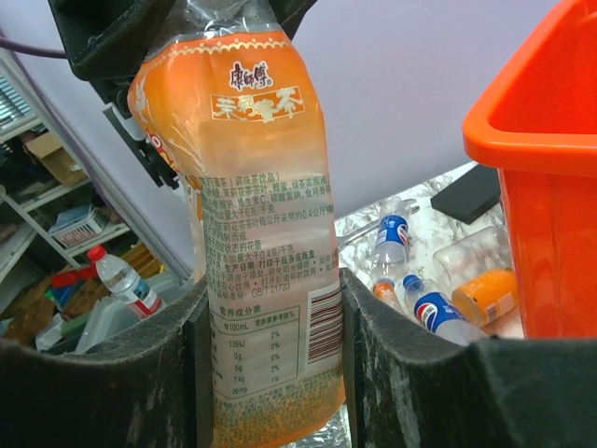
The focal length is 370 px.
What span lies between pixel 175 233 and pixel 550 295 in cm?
77.3

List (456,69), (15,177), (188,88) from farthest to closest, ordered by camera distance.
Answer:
(15,177), (456,69), (188,88)

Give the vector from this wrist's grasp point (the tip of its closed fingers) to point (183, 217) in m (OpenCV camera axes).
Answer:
(-0.274, -0.040, 0.716)

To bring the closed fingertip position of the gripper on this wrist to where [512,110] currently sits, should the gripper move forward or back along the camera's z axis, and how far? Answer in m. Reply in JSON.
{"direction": "forward", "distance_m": 0.143}

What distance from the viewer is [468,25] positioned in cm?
74.0

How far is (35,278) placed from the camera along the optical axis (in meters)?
2.496

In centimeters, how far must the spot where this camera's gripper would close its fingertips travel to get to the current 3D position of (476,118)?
20.3

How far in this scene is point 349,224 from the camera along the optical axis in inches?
33.77

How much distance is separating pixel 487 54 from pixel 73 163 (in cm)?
204.5

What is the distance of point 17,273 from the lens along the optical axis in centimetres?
237.4

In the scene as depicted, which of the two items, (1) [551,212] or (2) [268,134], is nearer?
(2) [268,134]

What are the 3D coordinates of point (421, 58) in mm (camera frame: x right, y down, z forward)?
(251, -353, 761)

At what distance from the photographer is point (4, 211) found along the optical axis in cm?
227.2

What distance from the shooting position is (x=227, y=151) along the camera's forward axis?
0.099 m

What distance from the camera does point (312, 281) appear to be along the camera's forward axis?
0.363 ft

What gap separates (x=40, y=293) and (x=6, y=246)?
0.345 m

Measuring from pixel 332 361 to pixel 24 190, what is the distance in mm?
2584

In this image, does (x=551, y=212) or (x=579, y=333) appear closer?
(x=551, y=212)

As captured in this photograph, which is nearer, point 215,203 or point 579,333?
point 215,203

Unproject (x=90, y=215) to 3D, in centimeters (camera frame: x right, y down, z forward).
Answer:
(-133.0, -7.3, 228.1)

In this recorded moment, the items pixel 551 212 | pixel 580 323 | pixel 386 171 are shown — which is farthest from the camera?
pixel 386 171

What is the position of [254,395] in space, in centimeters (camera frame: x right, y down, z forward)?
(-1.4, 5.1, 10.9)

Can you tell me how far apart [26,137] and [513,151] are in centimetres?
240.1

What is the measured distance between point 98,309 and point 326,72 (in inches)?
33.52

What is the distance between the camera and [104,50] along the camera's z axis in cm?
12.1

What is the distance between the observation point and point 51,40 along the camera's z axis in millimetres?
633

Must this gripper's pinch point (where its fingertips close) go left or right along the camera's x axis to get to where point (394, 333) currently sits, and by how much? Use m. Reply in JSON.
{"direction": "right", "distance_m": 0.029}
